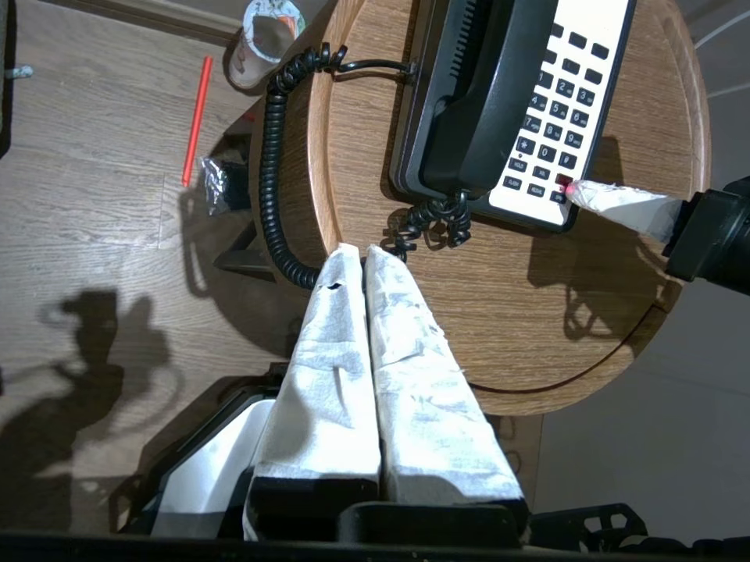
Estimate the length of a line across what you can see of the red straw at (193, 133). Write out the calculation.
Physical span ≈ 23.9 cm
Endpoints: (184, 186), (208, 56)
Span in pixels = √((208 − 184)² + (186 − 56)²) = 132 px
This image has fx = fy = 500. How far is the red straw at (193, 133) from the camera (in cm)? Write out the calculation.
Distance from the camera = focal length × physical span ÷ span in pixels = 500 × 23.9 ÷ 132 = 90.5 cm
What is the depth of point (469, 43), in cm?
31.0
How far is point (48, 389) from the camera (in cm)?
81.0
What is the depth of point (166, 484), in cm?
65.0
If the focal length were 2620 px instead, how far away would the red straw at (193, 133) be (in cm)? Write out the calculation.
Distance from the camera = focal length × physical span ÷ span in pixels = 2620 × 23.9 ÷ 132 = 474.4 cm
